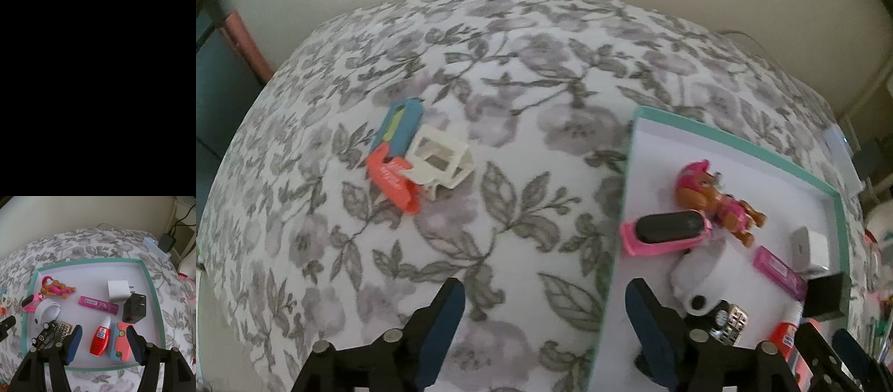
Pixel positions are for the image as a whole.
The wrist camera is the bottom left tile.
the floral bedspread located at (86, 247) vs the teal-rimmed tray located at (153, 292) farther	the floral bedspread
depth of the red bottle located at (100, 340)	14 centimeters
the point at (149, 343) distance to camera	7 centimeters
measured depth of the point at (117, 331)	14 centimeters
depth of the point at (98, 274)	22 centimeters
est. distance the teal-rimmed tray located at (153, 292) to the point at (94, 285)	13 centimeters
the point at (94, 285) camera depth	21 centimeters
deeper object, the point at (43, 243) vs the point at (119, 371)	the point at (43, 243)
